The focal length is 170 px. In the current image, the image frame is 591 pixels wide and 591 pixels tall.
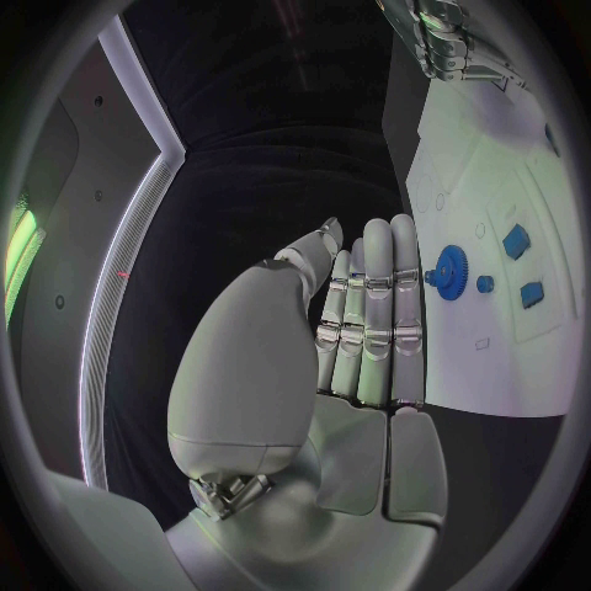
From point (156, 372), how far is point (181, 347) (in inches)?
9.84

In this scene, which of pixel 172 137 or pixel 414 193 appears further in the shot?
pixel 172 137

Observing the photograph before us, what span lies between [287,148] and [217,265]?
67.5cm

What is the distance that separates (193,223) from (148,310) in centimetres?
53.7

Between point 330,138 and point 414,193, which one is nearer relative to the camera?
point 414,193

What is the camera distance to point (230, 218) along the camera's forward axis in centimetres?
80.0

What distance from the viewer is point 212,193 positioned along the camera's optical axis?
0.902m

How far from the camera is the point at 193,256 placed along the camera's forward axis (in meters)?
0.805

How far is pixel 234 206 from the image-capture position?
0.816 meters

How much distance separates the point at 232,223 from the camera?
2.586ft

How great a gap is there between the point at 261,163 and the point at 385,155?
0.703 meters

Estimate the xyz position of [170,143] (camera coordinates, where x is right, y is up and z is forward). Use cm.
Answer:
(-136.8, 130.6, 120.4)

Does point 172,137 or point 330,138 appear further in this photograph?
point 172,137

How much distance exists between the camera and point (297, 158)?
0.805 meters

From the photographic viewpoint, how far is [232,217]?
801 millimetres

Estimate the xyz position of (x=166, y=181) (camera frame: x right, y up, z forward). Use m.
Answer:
(-1.255, 0.870, 1.174)

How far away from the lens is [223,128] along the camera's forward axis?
106.3 centimetres
